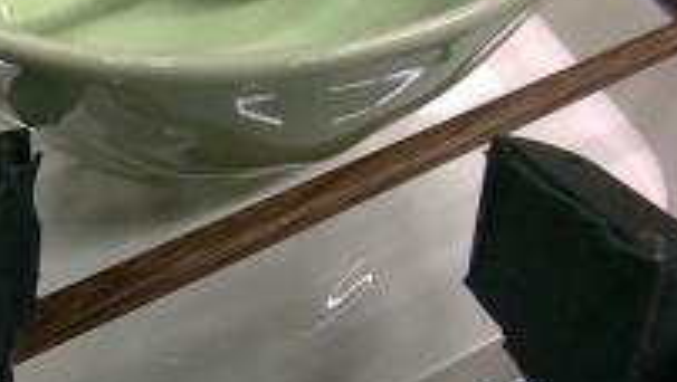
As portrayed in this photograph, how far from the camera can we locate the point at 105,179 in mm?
130

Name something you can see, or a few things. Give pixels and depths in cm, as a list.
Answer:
- chopstick [417,152]: 11.5 cm
- metal tray [638,112]: 15.4 cm

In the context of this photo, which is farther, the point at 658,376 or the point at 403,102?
the point at 403,102

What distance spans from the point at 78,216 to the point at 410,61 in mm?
74

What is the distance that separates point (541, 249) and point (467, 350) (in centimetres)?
4.7

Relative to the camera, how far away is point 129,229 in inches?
4.99

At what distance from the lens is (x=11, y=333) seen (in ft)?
0.252

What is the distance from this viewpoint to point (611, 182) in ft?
0.289

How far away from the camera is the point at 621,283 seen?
0.250ft

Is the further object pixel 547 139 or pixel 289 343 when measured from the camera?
pixel 547 139

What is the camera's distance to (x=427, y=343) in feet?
0.422

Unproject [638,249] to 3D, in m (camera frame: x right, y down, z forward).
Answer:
(0.027, 0.005, 0.075)

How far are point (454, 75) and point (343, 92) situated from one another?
0.069 feet

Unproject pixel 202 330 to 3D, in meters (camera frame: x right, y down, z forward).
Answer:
(-0.023, 0.023, 0.122)

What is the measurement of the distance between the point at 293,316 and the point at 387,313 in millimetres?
16

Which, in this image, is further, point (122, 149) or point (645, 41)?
point (645, 41)

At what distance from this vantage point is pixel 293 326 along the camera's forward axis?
125 millimetres

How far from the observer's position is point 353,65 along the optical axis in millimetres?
75
